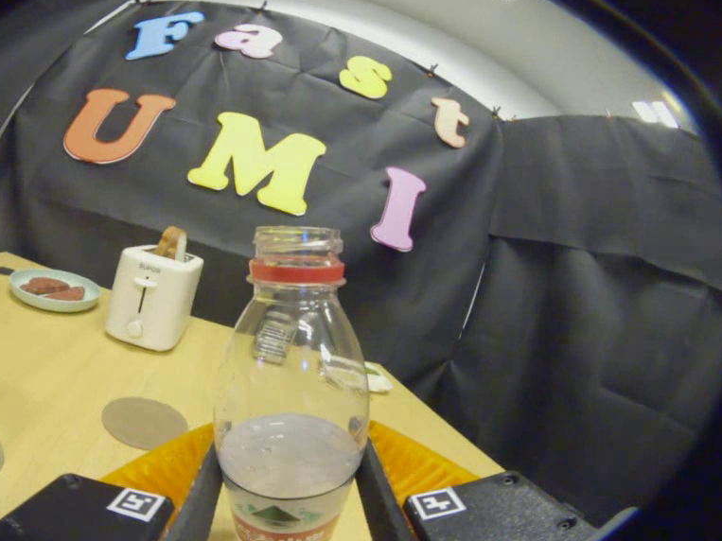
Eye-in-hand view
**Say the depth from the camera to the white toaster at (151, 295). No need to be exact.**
14 in

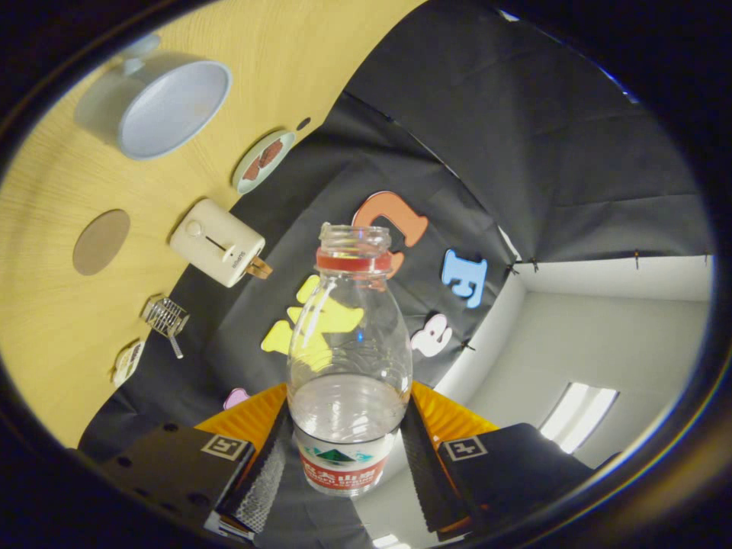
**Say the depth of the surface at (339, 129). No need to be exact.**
30 in

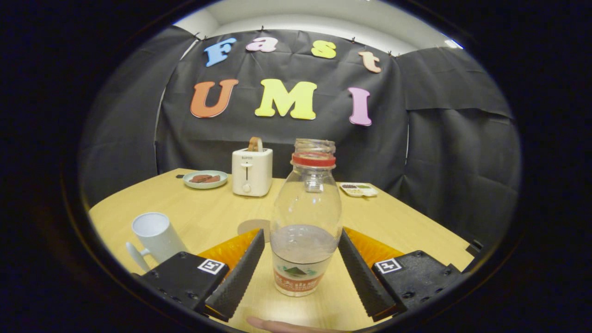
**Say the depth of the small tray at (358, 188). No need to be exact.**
23 in

